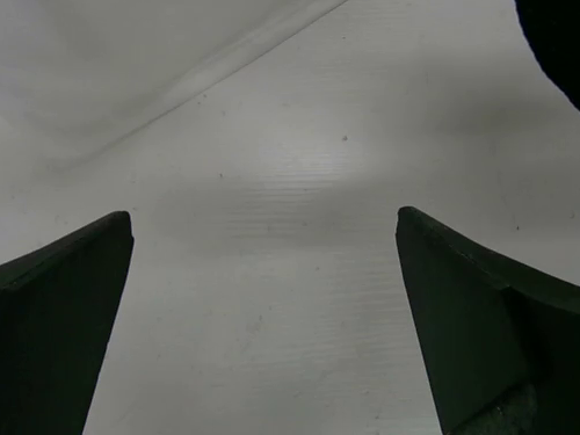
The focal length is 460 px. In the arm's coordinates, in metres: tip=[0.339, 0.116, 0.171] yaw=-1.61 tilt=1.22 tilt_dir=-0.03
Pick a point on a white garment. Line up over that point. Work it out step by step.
White garment: at (89, 2)
Going straight down, the gripper lands at: (278, 269)
Error right in the image ≈ -0.069 m
Error up in the image ≈ 0.088 m
Image right, in the arm's axes = (cos(yaw), sin(yaw)) = (cos(-1.61), sin(-1.61)) = (-0.039, -0.999)
Image up, in the arm's axes = (-sin(yaw), cos(yaw)) = (0.999, -0.039)
Move = error right × image right + error up × image up = -0.069 × (-0.039, -0.999) + 0.088 × (0.999, -0.039) = (0.091, 0.065) m
New position = tip + move = (0.339, 0.116) + (0.091, 0.065) = (0.430, 0.181) m
Length of the move = √(0.091² + 0.065²) = 0.112 m
Lined up before moving (within 0.02 m)? 0.112 ≥ 0.02, so no
